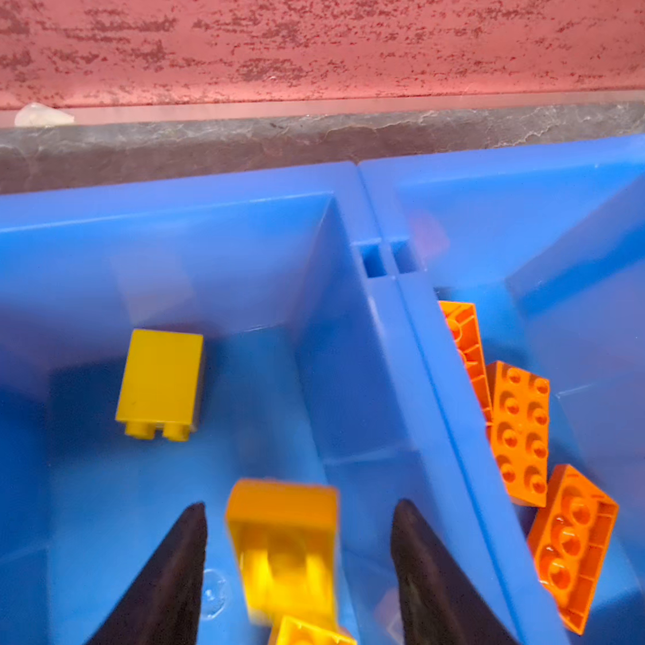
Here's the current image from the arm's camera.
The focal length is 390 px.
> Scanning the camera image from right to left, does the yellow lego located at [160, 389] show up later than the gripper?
yes
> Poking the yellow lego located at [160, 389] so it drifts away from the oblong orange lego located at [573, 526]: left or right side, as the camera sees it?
right
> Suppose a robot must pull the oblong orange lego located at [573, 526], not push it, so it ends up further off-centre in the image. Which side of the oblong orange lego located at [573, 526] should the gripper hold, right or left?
right
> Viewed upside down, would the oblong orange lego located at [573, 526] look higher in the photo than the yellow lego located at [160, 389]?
yes
